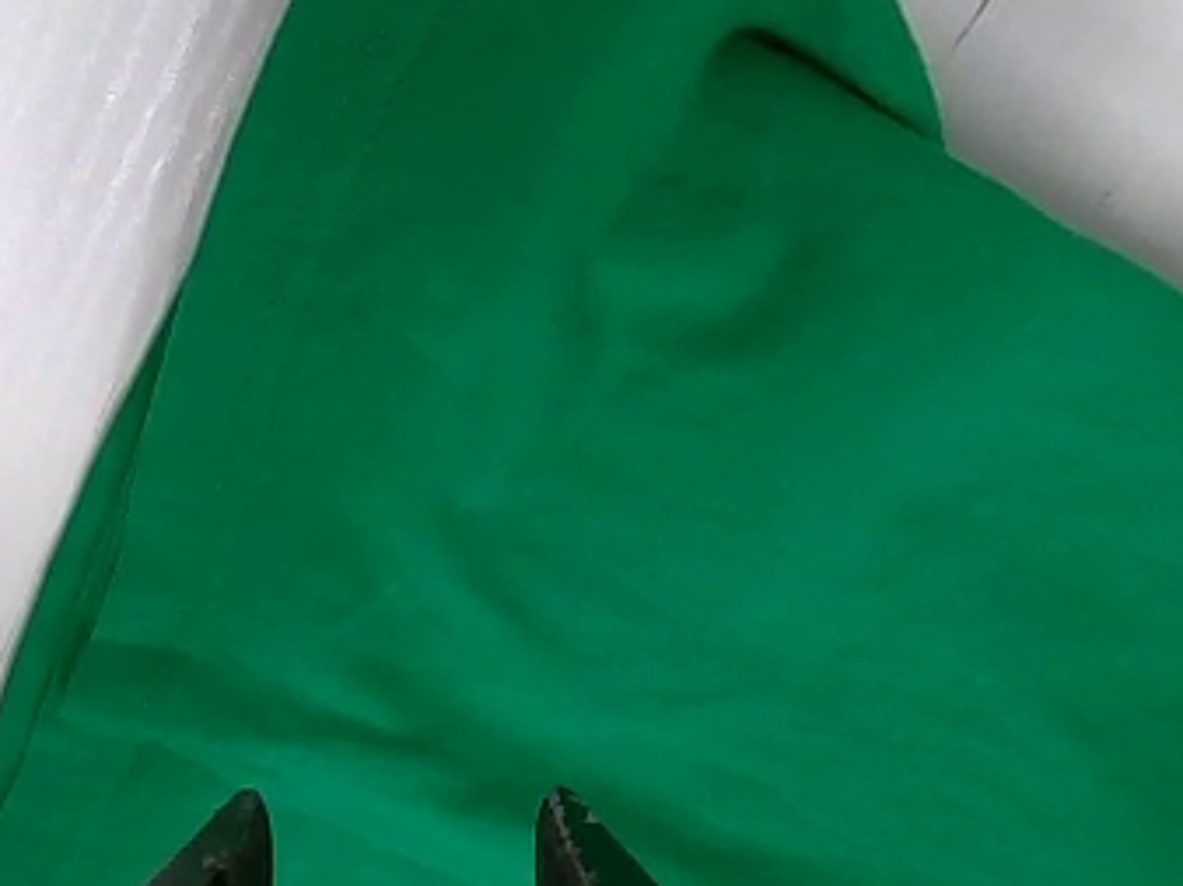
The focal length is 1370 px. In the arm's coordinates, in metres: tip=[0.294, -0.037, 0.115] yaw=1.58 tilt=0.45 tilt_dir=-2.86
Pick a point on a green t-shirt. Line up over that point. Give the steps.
Green t-shirt: at (617, 425)
Spot straight below the gripper: (460, 494)
Error right in the picture ≈ 0.027 m
Error up in the picture ≈ 0.013 m
Picture right, in the arm's axes = (cos(yaw), sin(yaw)) = (cos(1.58), sin(1.58)) = (-0.009, 1.000)
Picture up, in the arm's axes = (-sin(yaw), cos(yaw)) = (-1.000, -0.009)
Move = error right * picture right + error up * picture up = 0.027 * (-0.009, 1.000) + 0.013 * (-1.000, -0.009) = (-0.013, 0.027) m
New position = tip + move = (0.294, -0.037) + (-0.013, 0.027) = (0.281, -0.010) m
Length of the move = sqrt((-0.013)^2 + 0.027^2) = 0.030 m
Lined up before the move (within 0.02 m)? 0.030 >= 0.02, so no
